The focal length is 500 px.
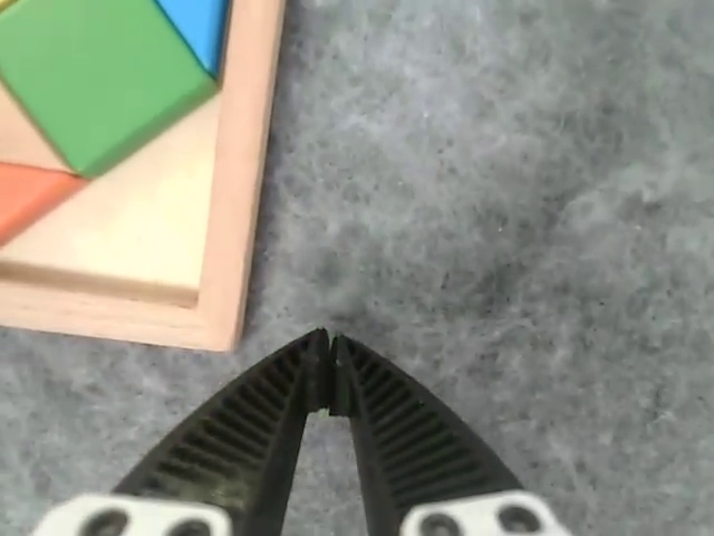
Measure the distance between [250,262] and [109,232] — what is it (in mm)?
34

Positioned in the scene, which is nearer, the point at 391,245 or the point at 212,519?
the point at 212,519

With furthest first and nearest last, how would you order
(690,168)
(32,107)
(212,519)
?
(690,168)
(32,107)
(212,519)

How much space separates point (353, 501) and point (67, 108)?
11.6 centimetres

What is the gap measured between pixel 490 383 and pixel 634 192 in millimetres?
62

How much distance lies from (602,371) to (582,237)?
0.120ft

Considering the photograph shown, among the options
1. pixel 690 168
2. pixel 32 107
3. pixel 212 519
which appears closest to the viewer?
pixel 212 519

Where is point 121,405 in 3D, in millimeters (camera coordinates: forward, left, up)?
(127, 62, -35)

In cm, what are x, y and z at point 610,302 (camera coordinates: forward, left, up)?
(13.3, -6.4, -0.9)

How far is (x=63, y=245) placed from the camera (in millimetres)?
119

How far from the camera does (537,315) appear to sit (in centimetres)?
13.2

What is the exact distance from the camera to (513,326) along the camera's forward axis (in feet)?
0.43

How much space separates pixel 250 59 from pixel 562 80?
7.6 centimetres

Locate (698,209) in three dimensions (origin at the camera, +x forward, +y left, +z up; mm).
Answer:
(133, -87, 16)

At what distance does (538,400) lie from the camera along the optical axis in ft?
0.44

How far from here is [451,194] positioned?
0.421 feet

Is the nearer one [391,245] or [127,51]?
[127,51]

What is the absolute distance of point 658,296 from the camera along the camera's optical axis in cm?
13.4

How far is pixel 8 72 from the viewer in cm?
10.6

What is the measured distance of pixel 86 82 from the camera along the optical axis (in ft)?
0.35

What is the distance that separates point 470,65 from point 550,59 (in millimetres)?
20

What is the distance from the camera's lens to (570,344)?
0.438ft

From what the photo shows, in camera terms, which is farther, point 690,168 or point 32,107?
point 690,168
